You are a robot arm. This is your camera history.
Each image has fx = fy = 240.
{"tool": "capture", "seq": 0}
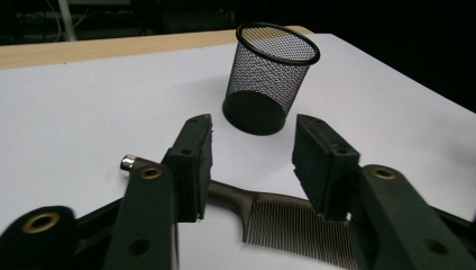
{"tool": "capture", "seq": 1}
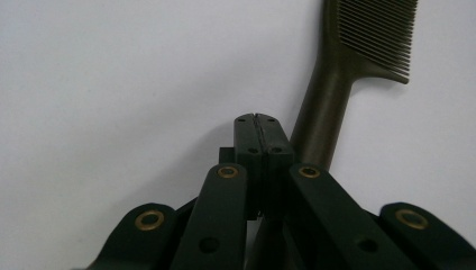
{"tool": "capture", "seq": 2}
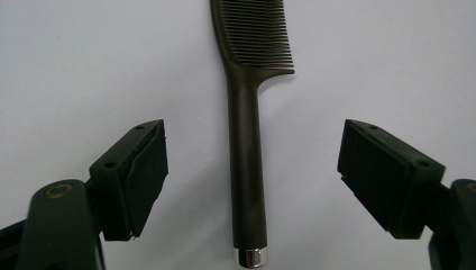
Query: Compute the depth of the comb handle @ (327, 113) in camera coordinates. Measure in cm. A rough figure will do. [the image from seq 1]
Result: 11 cm.
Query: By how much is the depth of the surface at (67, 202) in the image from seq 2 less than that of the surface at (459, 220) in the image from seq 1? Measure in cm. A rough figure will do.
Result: 4 cm.
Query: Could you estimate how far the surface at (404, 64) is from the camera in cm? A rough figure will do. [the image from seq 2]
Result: 17 cm.
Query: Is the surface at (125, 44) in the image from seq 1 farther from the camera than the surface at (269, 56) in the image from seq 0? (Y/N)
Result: N.
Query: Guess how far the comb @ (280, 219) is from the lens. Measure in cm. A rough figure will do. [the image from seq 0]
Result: 21 cm.
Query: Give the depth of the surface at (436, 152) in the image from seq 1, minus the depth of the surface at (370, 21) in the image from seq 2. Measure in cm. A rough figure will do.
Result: -6 cm.
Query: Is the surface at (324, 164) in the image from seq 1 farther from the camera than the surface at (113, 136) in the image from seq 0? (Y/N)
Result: N.
